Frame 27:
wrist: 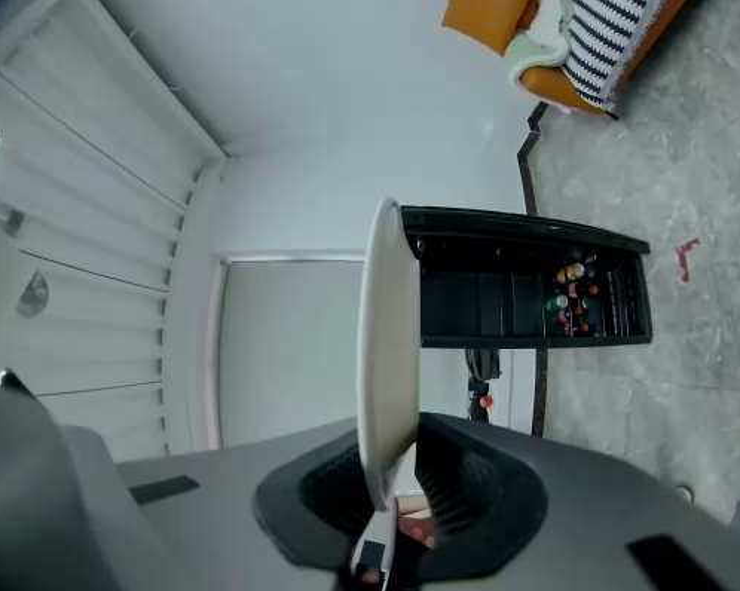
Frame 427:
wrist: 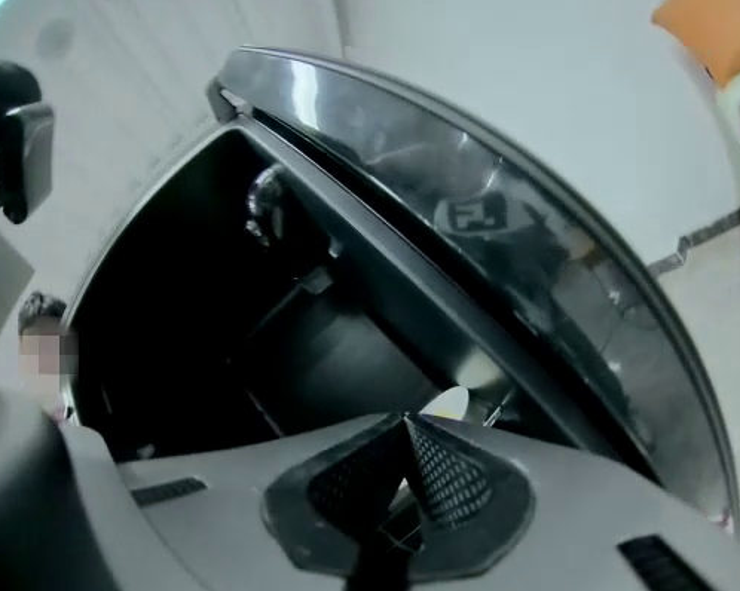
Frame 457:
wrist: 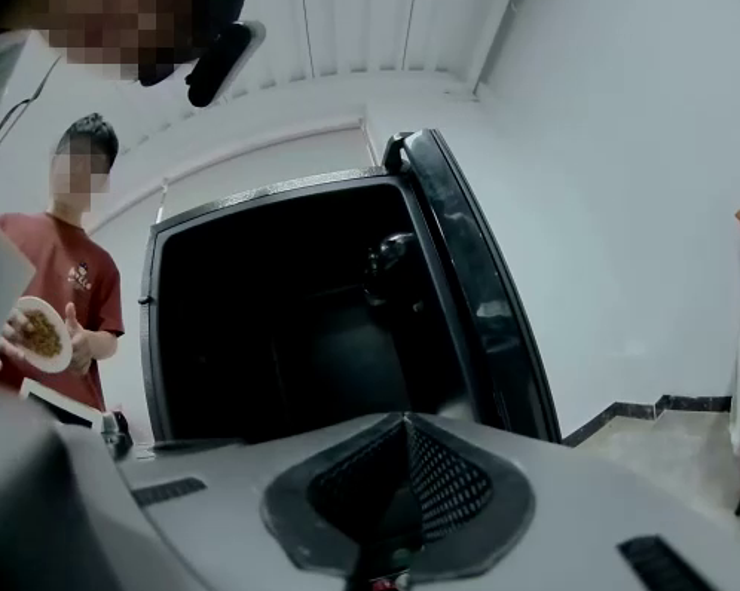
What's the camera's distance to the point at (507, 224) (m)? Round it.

1.1 meters

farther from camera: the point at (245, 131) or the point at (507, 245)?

the point at (245, 131)

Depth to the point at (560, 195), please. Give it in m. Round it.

1.1 meters

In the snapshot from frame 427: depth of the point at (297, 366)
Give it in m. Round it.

0.4 meters

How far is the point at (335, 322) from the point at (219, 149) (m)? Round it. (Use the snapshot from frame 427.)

0.3 meters

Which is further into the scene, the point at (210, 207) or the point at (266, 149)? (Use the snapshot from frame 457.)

the point at (266, 149)

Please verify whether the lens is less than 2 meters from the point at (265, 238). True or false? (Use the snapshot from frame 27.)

true

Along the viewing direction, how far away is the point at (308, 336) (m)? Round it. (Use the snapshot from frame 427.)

0.4 meters

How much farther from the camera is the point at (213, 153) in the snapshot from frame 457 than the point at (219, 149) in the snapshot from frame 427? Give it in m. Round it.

1.3 meters

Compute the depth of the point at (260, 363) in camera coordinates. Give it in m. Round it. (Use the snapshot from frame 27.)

1.7 meters

